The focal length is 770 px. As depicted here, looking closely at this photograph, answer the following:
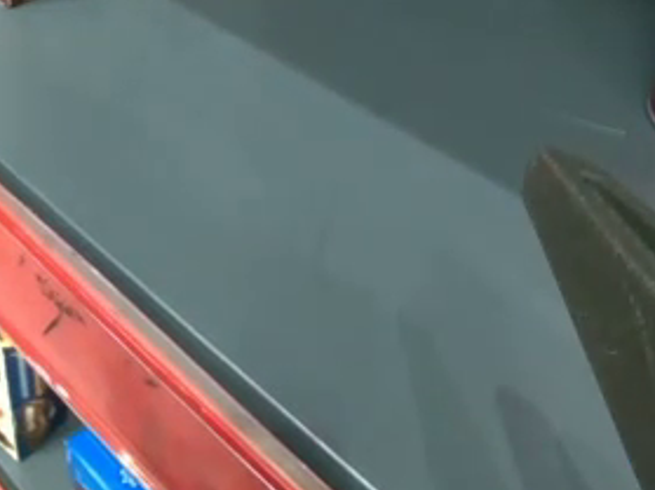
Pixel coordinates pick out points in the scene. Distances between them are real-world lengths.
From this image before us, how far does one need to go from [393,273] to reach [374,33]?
14.0 cm

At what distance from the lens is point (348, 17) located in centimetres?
37.0

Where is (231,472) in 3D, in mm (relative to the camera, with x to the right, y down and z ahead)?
(-28, 67, 230)

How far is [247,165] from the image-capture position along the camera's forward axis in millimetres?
297

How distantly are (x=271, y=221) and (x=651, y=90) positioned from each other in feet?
0.595

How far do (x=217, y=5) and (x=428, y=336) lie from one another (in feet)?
0.648

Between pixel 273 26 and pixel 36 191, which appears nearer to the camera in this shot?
pixel 36 191

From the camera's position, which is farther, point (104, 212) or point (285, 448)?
point (104, 212)

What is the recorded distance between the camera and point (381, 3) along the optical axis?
38.0 cm

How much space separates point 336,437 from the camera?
22.9 cm

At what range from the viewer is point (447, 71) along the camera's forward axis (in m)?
0.348

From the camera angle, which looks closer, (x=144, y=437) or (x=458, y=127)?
(x=144, y=437)

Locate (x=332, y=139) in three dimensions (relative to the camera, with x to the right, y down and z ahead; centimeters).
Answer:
(0.2, -4.2, 31.2)

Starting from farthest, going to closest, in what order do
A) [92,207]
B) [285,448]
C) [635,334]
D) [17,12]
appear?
[17,12]
[92,207]
[285,448]
[635,334]

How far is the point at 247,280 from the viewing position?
0.262m

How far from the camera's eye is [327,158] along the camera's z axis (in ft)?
0.998

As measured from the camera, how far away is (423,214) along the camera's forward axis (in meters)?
0.291

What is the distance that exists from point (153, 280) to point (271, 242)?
0.044m

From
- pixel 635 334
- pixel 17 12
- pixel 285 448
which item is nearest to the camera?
pixel 635 334

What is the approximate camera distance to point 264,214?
0.926ft

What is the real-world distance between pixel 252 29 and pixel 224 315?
16.2cm

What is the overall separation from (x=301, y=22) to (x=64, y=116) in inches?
4.91

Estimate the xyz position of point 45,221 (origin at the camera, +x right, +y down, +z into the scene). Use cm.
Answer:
(-10.2, -0.8, 26.9)
